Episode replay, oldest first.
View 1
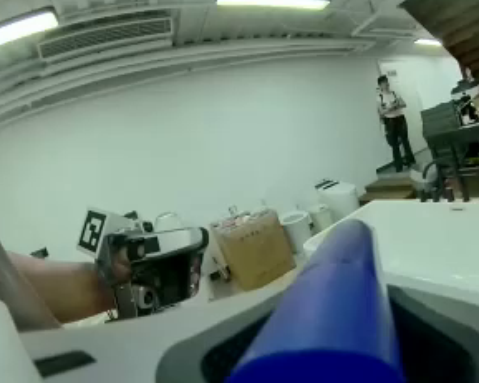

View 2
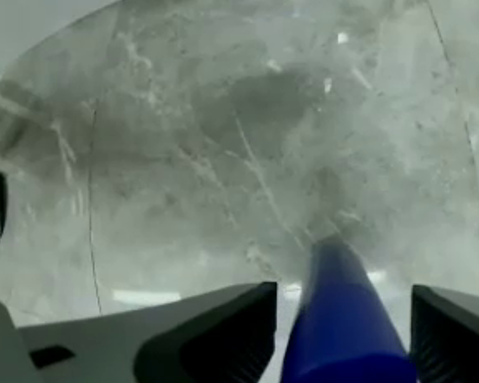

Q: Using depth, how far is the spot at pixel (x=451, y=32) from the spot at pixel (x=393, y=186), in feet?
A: 0.6 ft
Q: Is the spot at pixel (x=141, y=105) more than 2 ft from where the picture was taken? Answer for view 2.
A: no
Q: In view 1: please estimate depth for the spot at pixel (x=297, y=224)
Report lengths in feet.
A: 8.9 ft
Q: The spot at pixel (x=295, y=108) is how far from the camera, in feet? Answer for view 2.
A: 0.7 ft
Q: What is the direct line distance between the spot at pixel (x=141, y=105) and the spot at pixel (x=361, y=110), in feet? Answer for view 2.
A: 0.8 ft
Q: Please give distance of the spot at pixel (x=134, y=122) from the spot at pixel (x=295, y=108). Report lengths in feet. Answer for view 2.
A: 0.6 ft
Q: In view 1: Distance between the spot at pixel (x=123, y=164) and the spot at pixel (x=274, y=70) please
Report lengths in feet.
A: 7.5 ft
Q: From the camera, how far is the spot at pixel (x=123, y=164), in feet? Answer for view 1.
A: 9.7 ft
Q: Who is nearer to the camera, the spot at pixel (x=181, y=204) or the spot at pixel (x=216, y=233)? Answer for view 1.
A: the spot at pixel (x=216, y=233)
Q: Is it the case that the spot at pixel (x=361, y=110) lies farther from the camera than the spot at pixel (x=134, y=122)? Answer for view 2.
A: no
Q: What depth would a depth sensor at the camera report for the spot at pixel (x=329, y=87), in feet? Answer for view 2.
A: 0.7 ft
